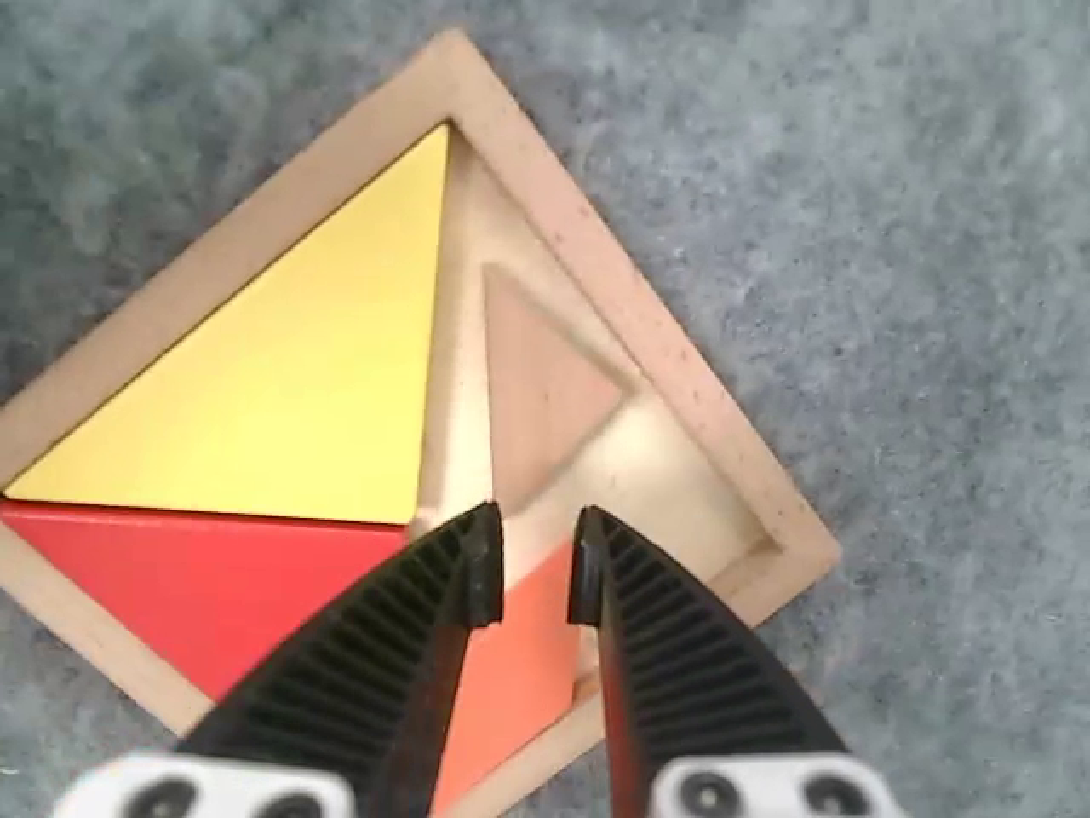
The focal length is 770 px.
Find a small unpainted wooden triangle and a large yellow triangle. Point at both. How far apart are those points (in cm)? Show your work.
Small unpainted wooden triangle: at (545, 384), depth ≈ 14.8 cm
Large yellow triangle: at (290, 392), depth ≈ 13.5 cm
Offset in the image plane ≈ 4.5 cm
Depth offset = 14.8 − 13.5 = 1.3 cm
Distance = √(offset in the image plane² + depth offset²) = √(4.5² + 1.3²) = 4.7 cm
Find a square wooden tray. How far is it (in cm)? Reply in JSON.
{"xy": [688, 382], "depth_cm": 14.5}
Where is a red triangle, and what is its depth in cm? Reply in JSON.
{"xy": [188, 580], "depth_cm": 14.0}
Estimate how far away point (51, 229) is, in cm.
13.0
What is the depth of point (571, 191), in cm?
13.4
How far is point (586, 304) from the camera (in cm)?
14.4
